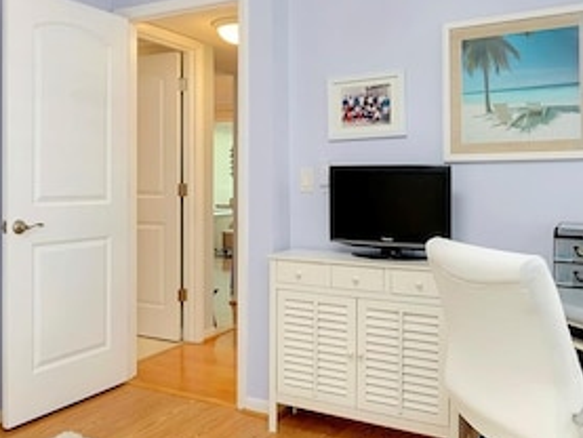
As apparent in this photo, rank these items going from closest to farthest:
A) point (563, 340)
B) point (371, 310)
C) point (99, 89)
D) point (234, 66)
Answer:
1. point (563, 340)
2. point (371, 310)
3. point (99, 89)
4. point (234, 66)

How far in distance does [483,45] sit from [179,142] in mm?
2347

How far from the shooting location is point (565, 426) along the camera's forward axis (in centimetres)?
151

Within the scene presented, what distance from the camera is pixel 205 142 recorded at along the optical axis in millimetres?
4363

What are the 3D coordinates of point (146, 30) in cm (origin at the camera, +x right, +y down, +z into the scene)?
(-96, -124, 369)

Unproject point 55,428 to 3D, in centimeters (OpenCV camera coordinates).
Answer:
(-115, 101, 285)

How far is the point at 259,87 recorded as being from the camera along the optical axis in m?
3.00

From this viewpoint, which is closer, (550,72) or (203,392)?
(550,72)

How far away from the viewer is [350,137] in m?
3.00

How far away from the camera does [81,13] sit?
3.01 metres

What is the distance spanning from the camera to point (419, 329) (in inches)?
102

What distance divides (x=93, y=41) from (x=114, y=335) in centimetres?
168

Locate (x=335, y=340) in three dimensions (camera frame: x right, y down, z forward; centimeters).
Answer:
(19, 55, 276)

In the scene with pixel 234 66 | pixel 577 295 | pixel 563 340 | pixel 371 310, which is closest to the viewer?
pixel 563 340

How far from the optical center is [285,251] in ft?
10.2

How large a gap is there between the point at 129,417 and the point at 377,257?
1.49 meters

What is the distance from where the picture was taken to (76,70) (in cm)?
301

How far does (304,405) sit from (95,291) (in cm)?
130

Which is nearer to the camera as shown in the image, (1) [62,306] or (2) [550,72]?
(2) [550,72]

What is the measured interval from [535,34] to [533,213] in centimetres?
78

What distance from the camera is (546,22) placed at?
256 cm

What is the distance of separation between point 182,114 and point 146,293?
1.40 metres

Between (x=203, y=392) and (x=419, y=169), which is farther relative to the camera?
(x=203, y=392)
